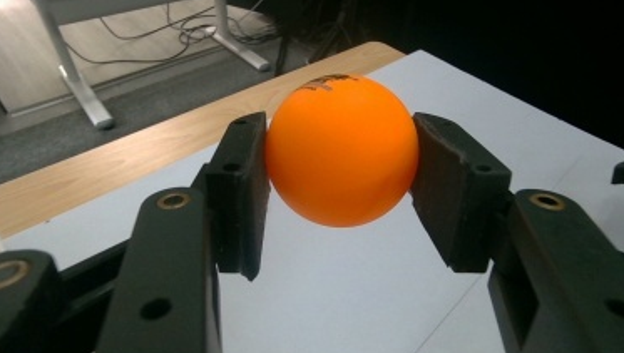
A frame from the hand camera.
Input: How much deeper does pixel (129, 72) sit in the image than the ball at pixel (342, 149)? Report lengths in m. Roughly is fine. Format: JSON
Output: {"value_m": 1.7}
Input: How much deeper does pixel (96, 22) sit in the image than pixel (619, 168)? Report lengths in m. Roughly is fine. Format: JSON
Output: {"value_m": 1.7}
Input: How much deeper does pixel (194, 29) sit in the image than pixel (454, 57)? Report lengths in m. Roughly is fine. Format: JSON
Output: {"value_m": 0.8}
